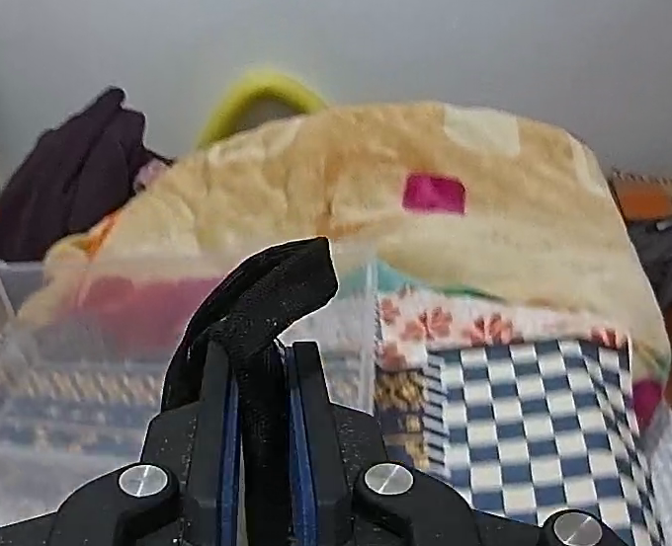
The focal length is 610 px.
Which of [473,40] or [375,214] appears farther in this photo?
[473,40]

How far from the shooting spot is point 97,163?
96.6 centimetres

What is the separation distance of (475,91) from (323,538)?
1651 mm

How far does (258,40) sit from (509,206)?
103.2cm

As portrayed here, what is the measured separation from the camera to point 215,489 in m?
0.08

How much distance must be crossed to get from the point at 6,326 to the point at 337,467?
1.190ft

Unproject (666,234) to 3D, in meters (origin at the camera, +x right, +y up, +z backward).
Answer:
(0.815, 0.075, -1.342)

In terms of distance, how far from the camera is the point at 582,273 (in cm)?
65.2

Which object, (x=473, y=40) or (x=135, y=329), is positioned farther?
(x=473, y=40)

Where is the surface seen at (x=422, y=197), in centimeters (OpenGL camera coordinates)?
(11.5, 9.7, -79.8)

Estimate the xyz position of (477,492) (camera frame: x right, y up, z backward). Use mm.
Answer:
(70, -105, -275)

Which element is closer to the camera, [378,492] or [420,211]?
[378,492]

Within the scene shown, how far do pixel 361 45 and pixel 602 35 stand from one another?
0.68m

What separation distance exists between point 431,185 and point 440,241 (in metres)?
0.15

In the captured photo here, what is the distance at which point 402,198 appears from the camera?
2.632ft

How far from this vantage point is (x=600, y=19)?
146.1cm

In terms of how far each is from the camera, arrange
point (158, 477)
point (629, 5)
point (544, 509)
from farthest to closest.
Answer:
1. point (629, 5)
2. point (544, 509)
3. point (158, 477)

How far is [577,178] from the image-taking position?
0.82 m

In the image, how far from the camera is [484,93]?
159.1 centimetres

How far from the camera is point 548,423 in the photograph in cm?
30.2

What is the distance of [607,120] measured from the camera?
5.267ft

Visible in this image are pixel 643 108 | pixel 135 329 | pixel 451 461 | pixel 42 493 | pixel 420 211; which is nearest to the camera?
pixel 42 493

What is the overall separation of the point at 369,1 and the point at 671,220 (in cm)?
95.2
